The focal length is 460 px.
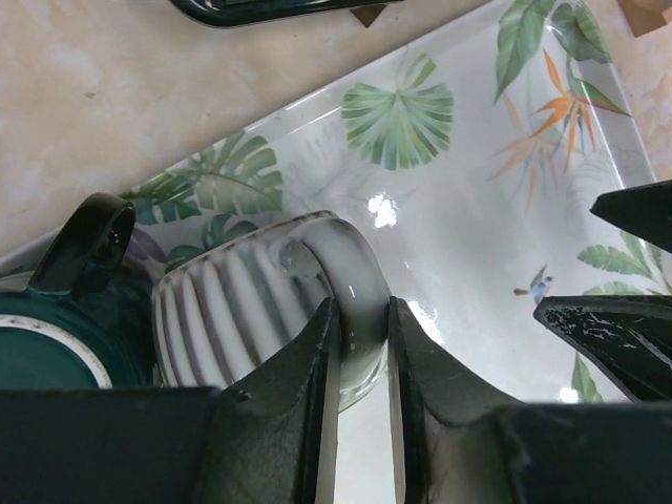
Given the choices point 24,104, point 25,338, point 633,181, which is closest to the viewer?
point 25,338

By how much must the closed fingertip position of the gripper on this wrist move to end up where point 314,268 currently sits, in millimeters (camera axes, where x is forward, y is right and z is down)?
(1, -16, -14)

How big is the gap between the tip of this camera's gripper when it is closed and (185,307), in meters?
0.072

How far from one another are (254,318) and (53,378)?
70 mm

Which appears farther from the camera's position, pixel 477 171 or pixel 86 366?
pixel 477 171

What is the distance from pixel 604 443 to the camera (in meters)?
0.030

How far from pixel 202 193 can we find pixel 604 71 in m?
0.263

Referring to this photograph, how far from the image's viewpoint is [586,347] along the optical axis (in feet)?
0.571

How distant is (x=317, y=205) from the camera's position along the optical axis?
25.7 centimetres

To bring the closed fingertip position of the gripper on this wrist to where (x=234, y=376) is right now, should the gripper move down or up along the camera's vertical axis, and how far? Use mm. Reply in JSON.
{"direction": "down", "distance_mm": 25}

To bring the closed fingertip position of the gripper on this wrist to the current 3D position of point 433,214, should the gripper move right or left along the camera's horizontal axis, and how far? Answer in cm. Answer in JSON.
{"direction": "right", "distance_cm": 5.0}

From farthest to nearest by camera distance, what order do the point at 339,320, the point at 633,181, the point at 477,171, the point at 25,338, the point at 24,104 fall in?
the point at 633,181 → the point at 477,171 → the point at 24,104 → the point at 25,338 → the point at 339,320

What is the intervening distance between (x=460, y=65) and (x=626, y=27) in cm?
13.8

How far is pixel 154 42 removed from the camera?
9.32 inches

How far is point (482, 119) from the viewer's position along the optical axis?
0.910 feet

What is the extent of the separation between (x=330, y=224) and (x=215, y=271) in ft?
0.187

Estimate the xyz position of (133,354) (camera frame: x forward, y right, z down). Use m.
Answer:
(0.179, -0.077, 0.039)

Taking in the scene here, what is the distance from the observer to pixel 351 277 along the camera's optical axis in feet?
0.429

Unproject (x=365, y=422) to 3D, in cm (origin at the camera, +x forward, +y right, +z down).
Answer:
(27.4, 1.9, 10.3)

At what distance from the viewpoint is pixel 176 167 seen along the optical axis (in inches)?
8.87

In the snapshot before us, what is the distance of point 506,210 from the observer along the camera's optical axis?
0.939 feet

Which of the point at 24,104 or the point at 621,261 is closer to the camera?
the point at 24,104

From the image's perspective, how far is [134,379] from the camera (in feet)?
0.570

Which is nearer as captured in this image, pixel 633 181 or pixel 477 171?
pixel 477 171

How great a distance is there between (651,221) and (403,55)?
0.159m

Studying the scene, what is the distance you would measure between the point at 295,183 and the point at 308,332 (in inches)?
6.06

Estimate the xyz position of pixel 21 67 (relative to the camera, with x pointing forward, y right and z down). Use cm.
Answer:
(22.5, -15.0, -8.8)
